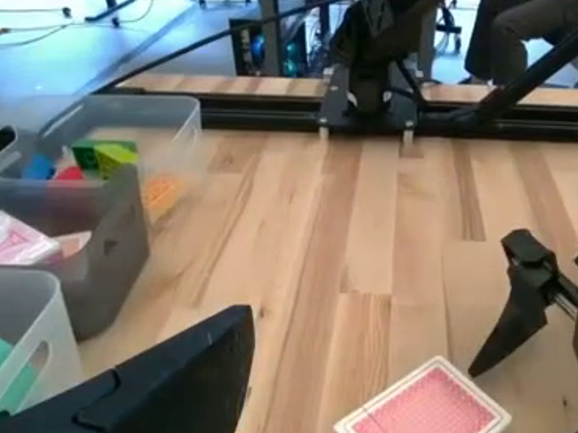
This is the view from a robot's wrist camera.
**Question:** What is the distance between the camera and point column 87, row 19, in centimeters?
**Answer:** About 421.6 cm.

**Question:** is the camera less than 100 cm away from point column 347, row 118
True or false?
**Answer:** true

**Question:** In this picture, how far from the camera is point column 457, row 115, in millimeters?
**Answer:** I'd say 626 mm.

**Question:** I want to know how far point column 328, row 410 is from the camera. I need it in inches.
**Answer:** I'd say 13.1 in.

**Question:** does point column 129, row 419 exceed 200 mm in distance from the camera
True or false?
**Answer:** false

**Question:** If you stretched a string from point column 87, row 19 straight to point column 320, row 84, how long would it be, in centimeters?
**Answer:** It comes to 394.8 cm.

